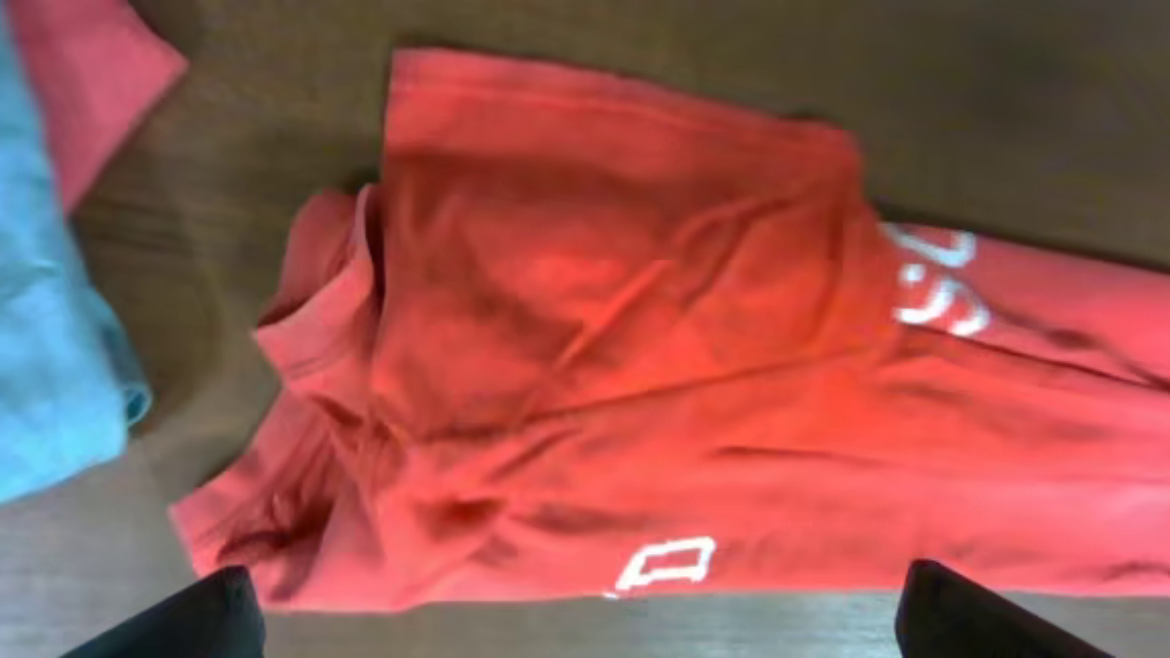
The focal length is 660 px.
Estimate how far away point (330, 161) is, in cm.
24.4
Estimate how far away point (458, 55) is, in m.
0.25
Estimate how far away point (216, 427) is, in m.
0.24
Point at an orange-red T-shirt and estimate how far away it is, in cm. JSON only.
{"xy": [661, 382], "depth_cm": 24.6}
